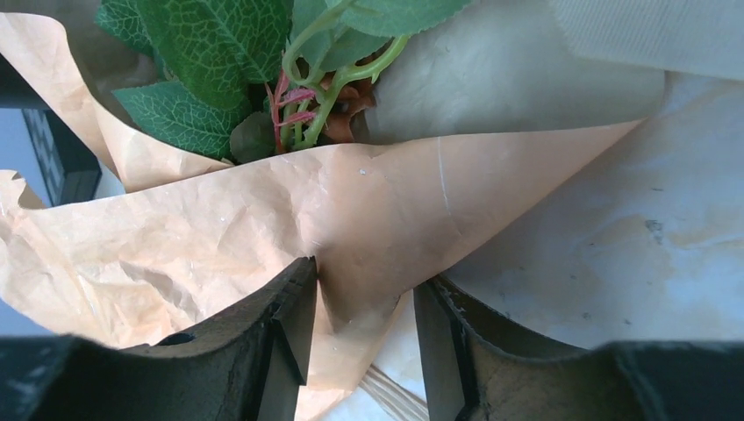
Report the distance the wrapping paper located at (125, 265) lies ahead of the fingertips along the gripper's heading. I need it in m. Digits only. 0.012
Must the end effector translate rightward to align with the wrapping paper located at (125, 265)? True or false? false
